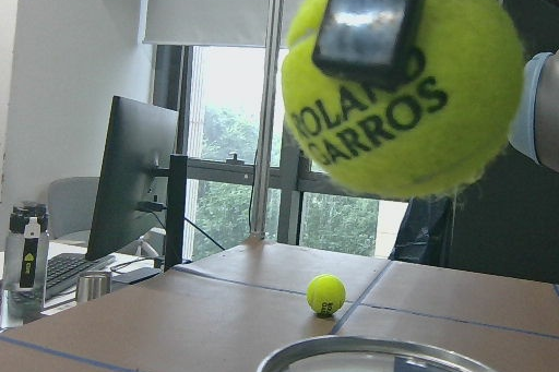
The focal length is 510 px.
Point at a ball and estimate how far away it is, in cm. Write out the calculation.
Pixel: (325, 294)
Edge pixels: (311, 308), (340, 279)
Size in the image = √((340 - 311)² + (308 - 279)²) = 41 px
Real size ≈ 6.7 cm
Depth = focal length · real size / size in the image = 510 · 6.7 / 41 = 83.3 cm
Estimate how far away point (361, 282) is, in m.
1.101
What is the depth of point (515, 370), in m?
0.710
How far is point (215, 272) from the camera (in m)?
1.076
